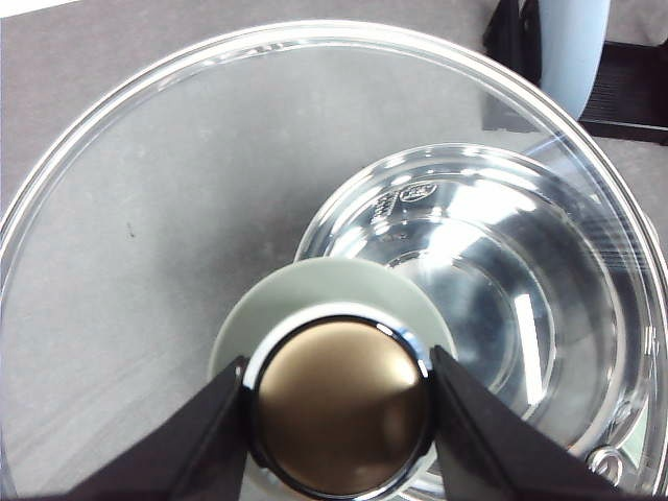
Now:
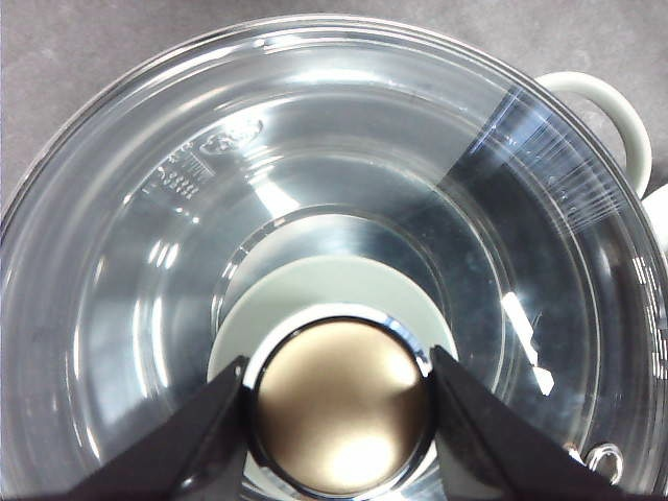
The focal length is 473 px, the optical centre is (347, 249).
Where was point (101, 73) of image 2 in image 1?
[316, 149]
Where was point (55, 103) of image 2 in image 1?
[283, 161]
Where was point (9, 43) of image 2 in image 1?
[263, 120]
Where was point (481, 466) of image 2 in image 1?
on the gripper
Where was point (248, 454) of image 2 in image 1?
on the gripper
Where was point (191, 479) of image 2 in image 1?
on the gripper
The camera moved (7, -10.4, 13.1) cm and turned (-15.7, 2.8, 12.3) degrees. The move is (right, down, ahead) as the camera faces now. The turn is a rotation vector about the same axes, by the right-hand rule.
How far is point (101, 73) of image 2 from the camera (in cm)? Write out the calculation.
Match in image 1: (316, 149)
Lens distortion: small
With the camera's turn undone = (316, 149) rotated by (15.7, -2.8, -12.3) degrees = (251, 14)
Shift in x = 251 - 101 = 150 px
Pixels from centre = 251 - 347 = -96 px
Depth = (focal length × move right - pixels from centre × move ahead) / shift = (473 × 7 - (-96) × 13.1) / 150 = (3311 - (-1257.6)) / 150 = 4568.6 / 150 = 30.5 cm
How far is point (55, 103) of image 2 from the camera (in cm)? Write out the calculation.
Match in image 1: (283, 161)
Lens distortion: small
With the camera's turn undone = (283, 161) rotated by (15.7, -2.8, -12.3) degrees = (218, 36)
Shift in x = 218 - 55 = 163 px
Pixels from centre = 218 - 347 = -129 px
Depth = (focal length × move right - pixels from centre × move ahead) / shift = (473 × 7 - (-129) × 13.1) / 163 = (3311 - (-1689.9)) / 163 = 5000.9 / 163 = 30.7 cm
